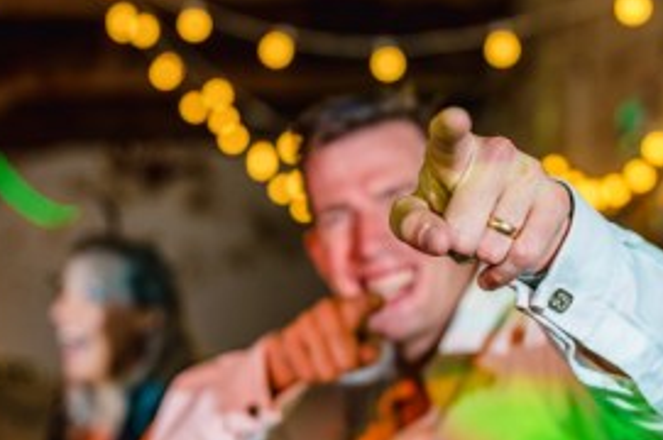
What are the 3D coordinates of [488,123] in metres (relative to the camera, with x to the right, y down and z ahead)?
(1.30, -0.80, 10.06)

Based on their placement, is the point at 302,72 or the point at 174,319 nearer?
the point at 174,319

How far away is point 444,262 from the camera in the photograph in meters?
1.49

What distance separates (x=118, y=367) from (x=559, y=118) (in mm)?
3913

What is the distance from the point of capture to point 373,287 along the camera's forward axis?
4.91 feet

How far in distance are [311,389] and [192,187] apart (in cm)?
957

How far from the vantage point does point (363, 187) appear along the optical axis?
1.52 meters

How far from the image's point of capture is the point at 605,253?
1.05 metres

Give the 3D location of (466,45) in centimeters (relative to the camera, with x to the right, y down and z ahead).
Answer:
(91, -117, 818)

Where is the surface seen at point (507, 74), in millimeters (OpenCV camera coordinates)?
(1229, -1013, 8444)

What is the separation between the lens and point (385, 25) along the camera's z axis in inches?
351

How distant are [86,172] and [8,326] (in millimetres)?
1556

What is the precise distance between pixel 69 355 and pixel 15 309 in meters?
8.06

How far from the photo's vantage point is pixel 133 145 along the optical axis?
11.2 meters

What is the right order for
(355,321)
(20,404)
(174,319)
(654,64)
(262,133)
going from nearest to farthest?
(355,321)
(174,319)
(654,64)
(20,404)
(262,133)

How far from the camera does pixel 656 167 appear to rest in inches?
166

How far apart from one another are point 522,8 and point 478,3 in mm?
318

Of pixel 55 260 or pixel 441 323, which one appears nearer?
pixel 441 323

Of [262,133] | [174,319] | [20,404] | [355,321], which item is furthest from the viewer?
[262,133]

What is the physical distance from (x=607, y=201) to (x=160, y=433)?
9.98 ft

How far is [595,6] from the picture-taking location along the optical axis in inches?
213

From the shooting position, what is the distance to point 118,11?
5.85 metres

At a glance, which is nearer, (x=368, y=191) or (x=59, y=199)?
(x=368, y=191)
